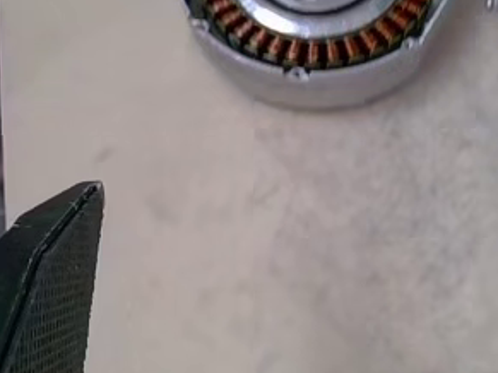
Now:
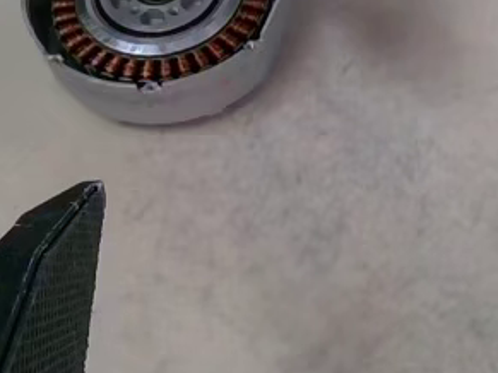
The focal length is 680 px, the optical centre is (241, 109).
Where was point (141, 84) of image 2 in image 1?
[286, 68]
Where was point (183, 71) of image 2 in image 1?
[332, 59]
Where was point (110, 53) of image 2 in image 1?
[256, 26]
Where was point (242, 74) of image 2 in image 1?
[391, 70]
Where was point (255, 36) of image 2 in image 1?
[415, 34]
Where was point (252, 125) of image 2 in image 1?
[391, 123]
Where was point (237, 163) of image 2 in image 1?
[370, 161]
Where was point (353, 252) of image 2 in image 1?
[480, 281]
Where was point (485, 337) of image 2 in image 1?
out of view
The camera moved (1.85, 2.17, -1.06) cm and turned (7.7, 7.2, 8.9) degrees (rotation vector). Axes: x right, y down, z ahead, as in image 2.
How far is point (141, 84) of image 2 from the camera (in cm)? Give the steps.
In image 1: (286, 68)
Lens distortion: small
With the camera's turn undone = (286, 68) rotated by (-7.7, -7.2, -8.9) degrees = (201, 159)
Shift in y = 159 - 84 = 75 px
Pixels from centre = 159 - 109 = 50 px
Depth = (focal length × move down - pixels from centre × move ahead) / shift = (680 × 2.17 - 50 × (-1.06)) / 75 = (1475.6 - (-53)) / 75 = 1528.6 / 75 = 20.4 cm
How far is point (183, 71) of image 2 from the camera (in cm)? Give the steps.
In image 1: (332, 59)
Lens distortion: small
With the camera's turn undone = (332, 59) rotated by (-7.7, -7.2, -8.9) degrees = (244, 144)
Shift in y = 144 - 71 = 73 px
Pixels from centre = 144 - 109 = 35 px
Depth = (focal length × move down - pixels from centre × move ahead) / shift = (680 × 2.17 - 35 × (-1.06)) / 73 = (1475.6 - (-37.1)) / 73 = 1512.7 / 73 = 20.7 cm
